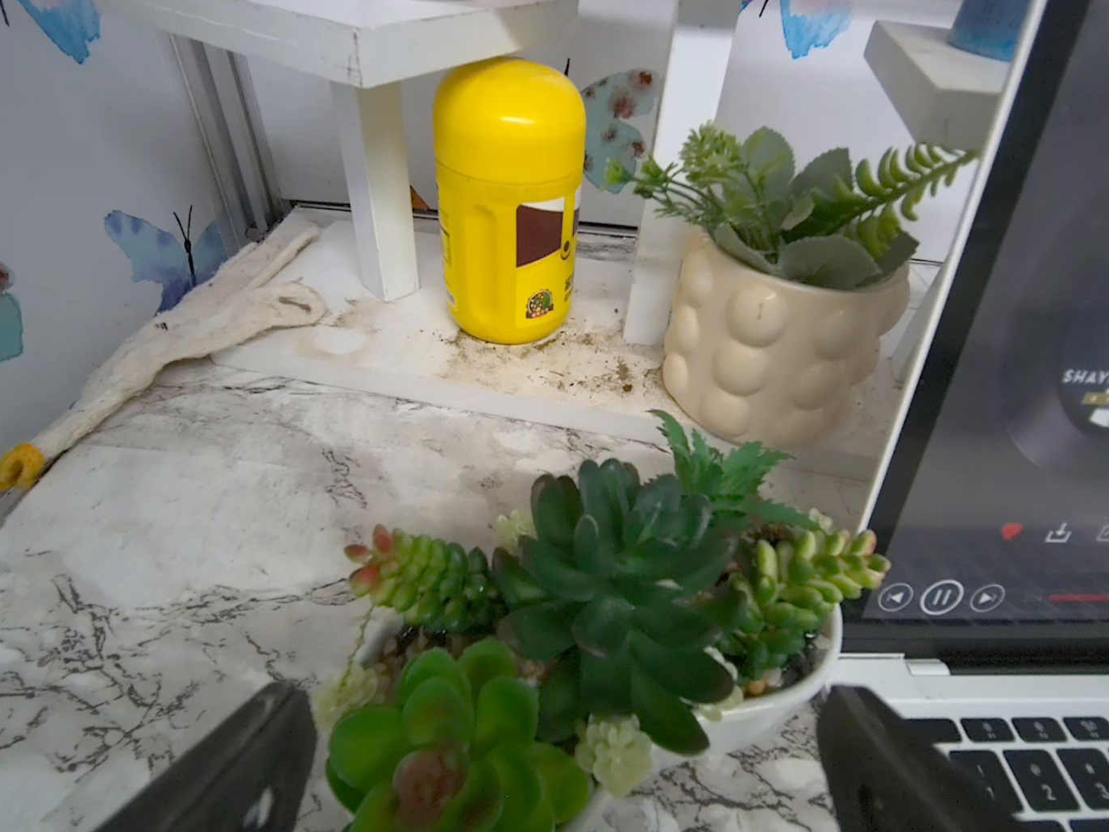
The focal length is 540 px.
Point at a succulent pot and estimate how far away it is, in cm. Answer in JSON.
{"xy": [768, 344], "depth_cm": 22.6}
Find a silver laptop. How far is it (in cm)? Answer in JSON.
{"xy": [1090, 630], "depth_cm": 20.6}
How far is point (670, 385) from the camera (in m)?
0.284
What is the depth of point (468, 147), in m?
0.243
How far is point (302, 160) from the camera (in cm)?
45.8
